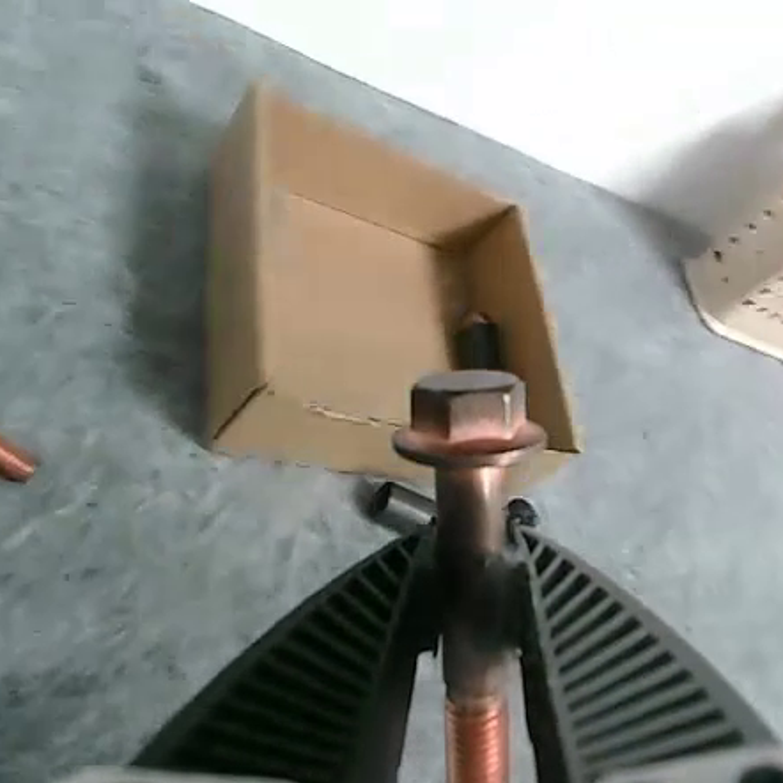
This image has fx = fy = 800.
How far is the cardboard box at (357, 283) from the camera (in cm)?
39.0
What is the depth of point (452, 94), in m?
0.512
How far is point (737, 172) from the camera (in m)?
0.628
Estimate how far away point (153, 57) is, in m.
0.391
